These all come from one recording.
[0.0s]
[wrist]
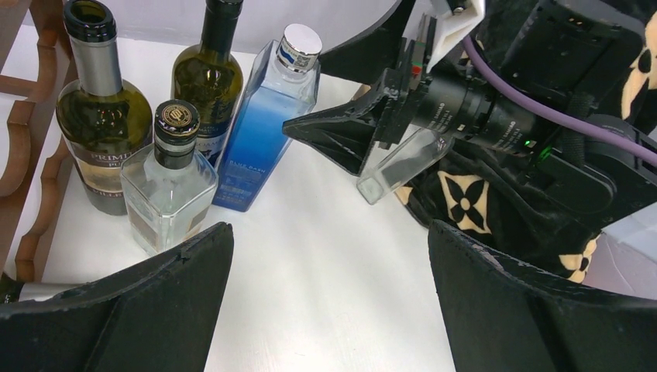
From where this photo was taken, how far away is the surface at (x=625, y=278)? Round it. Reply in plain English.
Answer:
Looking through the camera, the surface at (x=625, y=278) is about 64 centimetres away.
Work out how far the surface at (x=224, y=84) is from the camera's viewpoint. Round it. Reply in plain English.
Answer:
In camera coordinates, the surface at (x=224, y=84) has a depth of 35 centimetres.
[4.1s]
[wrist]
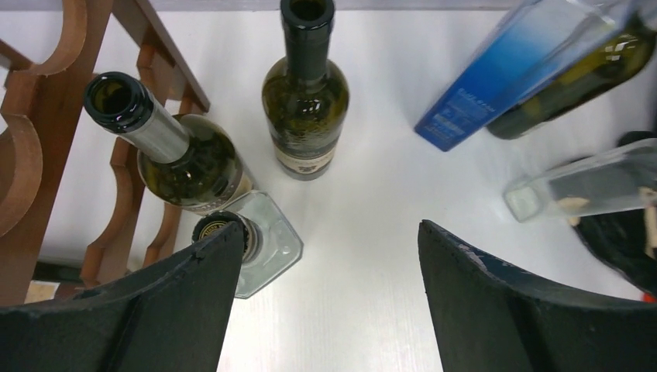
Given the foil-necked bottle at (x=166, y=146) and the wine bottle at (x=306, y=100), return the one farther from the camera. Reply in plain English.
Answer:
Of the foil-necked bottle at (x=166, y=146) and the wine bottle at (x=306, y=100), the one farther from the camera is the wine bottle.
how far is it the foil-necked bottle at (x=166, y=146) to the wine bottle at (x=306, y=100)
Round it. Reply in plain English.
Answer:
The vector from the foil-necked bottle at (x=166, y=146) to the wine bottle at (x=306, y=100) has a length of 10 centimetres.
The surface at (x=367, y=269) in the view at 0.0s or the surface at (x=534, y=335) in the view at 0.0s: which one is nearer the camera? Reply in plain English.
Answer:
From the camera's viewpoint, the closer of the surface at (x=367, y=269) in the view at 0.0s and the surface at (x=534, y=335) in the view at 0.0s is the surface at (x=534, y=335) in the view at 0.0s.
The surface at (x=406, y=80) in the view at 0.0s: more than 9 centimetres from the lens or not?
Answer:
Yes.
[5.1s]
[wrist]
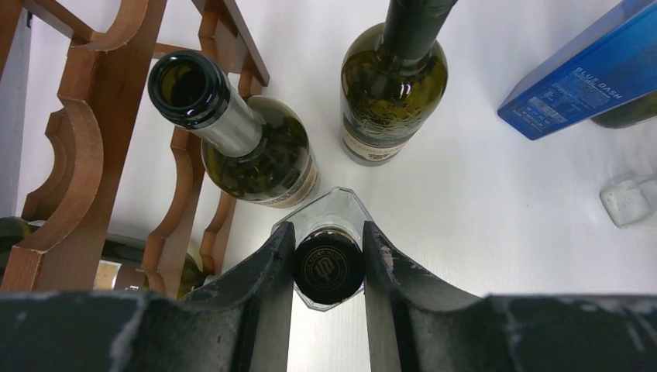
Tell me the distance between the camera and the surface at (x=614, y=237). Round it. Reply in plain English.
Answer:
Along the camera's viewing axis, the surface at (x=614, y=237) is 40 centimetres out.
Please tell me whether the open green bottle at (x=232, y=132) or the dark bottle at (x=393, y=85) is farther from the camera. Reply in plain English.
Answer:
Of the open green bottle at (x=232, y=132) and the dark bottle at (x=393, y=85), the camera is farther from the dark bottle.
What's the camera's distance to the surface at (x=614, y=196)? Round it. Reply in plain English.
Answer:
The surface at (x=614, y=196) lies at roughly 40 centimetres from the camera.
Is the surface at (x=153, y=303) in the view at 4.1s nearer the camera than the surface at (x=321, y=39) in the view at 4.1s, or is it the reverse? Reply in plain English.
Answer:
Depth-wise, of the surface at (x=153, y=303) in the view at 4.1s and the surface at (x=321, y=39) in the view at 4.1s, the nearer is the surface at (x=153, y=303) in the view at 4.1s.
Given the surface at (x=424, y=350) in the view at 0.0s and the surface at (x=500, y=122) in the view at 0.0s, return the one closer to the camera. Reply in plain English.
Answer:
Of the two, the surface at (x=424, y=350) in the view at 0.0s and the surface at (x=500, y=122) in the view at 0.0s, the one nearest the camera is the surface at (x=500, y=122) in the view at 0.0s.
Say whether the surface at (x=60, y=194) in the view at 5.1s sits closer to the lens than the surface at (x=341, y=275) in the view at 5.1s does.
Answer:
No.
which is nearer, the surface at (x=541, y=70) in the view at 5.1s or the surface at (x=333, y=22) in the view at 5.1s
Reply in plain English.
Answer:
Between the surface at (x=541, y=70) in the view at 5.1s and the surface at (x=333, y=22) in the view at 5.1s, the one that comes first in depth is the surface at (x=541, y=70) in the view at 5.1s.
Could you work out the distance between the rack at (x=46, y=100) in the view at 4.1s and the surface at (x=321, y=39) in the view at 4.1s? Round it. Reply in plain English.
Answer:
The distance separating the rack at (x=46, y=100) in the view at 4.1s and the surface at (x=321, y=39) in the view at 4.1s is roughly 16 centimetres.
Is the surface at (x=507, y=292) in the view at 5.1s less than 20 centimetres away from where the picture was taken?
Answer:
No.
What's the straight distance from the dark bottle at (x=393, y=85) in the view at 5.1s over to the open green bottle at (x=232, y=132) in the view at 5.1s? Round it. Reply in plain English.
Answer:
The real-world distance between the dark bottle at (x=393, y=85) in the view at 5.1s and the open green bottle at (x=232, y=132) in the view at 5.1s is approximately 10 centimetres.
